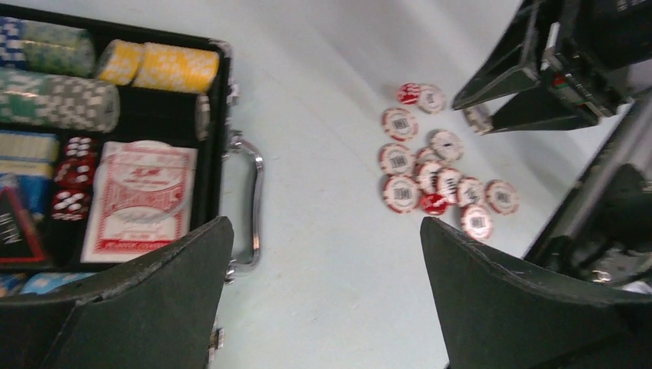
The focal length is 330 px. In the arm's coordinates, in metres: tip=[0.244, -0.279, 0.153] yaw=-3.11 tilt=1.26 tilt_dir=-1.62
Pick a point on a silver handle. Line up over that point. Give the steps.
Silver handle: at (241, 145)
Going straight down, the gripper lands at: (280, 265)
Offset right in the picture ≈ -0.042 m
Offset up in the picture ≈ 0.095 m
Picture right, in the arm's axes = (cos(yaw), sin(yaw)) = (cos(-3.11), sin(-3.11)) = (-1.000, -0.032)
Picture up, in the arm's axes = (-sin(yaw), cos(yaw)) = (0.032, -1.000)
Move = offset right × picture right + offset up × picture up = -0.042 × (-1.000, -0.032) + 0.095 × (0.032, -1.000) = (0.045, -0.094) m
New position = tip + move = (0.244, -0.279) + (0.045, -0.094) = (0.289, -0.373) m
Length of the move = √(0.045² + (-0.094)²) = 0.104 m
Lined up already (within 0.02 m)? 0.104 ≥ 0.02, so no
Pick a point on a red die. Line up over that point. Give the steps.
Red die: at (71, 201)
Going straight down, the gripper lands at: (280, 265)
Offset right in the picture ≈ -0.151 m
Offset up in the picture ≈ 0.033 m
Picture right, in the arm's axes = (cos(yaw), sin(yaw)) = (cos(-3.11), sin(-3.11)) = (-1.000, -0.032)
Picture up, in the arm's axes = (-sin(yaw), cos(yaw)) = (0.032, -1.000)
Move = offset right × picture right + offset up × picture up = -0.151 × (-1.000, -0.032) + 0.033 × (0.032, -1.000) = (0.152, -0.028) m
New position = tip + move = (0.244, -0.279) + (0.152, -0.028) = (0.396, -0.307) m
Length of the move = √(0.152² + (-0.028)²) = 0.155 m
Lined up already (within 0.02 m)? 0.155 ≥ 0.02, so no
